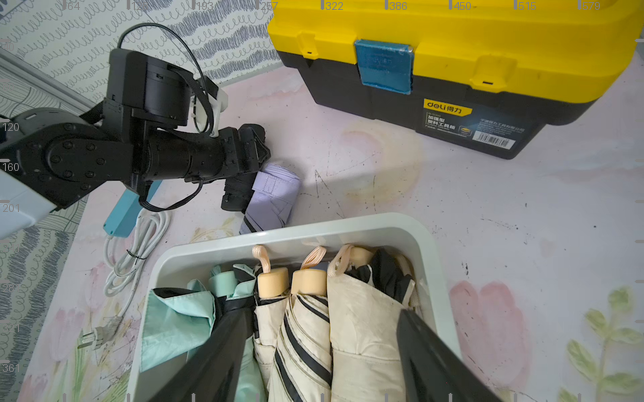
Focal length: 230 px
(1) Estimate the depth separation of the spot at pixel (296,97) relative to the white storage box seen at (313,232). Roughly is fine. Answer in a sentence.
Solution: The distance from the camera to the spot at pixel (296,97) minus the distance to the white storage box seen at (313,232) comes out to 268 millimetres.
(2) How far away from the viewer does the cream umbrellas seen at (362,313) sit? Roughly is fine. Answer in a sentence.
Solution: As far as I can tell, the cream umbrellas seen at (362,313) is 187 millimetres from the camera.
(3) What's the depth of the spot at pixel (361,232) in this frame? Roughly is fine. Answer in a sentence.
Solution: The distance from the camera to the spot at pixel (361,232) is 194 millimetres.
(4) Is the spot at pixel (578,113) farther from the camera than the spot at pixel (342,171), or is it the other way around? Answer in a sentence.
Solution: Measured from the camera, the farther of the spot at pixel (578,113) and the spot at pixel (342,171) is the spot at pixel (342,171).
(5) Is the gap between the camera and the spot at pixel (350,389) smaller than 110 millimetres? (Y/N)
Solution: N
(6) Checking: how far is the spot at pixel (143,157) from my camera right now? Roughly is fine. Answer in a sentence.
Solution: The range from the camera to the spot at pixel (143,157) is 237 millimetres.
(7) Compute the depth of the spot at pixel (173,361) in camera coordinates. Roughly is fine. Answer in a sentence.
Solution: The depth of the spot at pixel (173,361) is 247 millimetres.
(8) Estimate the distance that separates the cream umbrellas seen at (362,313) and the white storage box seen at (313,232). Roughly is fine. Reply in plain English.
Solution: Straight-line distance, the cream umbrellas seen at (362,313) to the white storage box seen at (313,232): 75 millimetres.
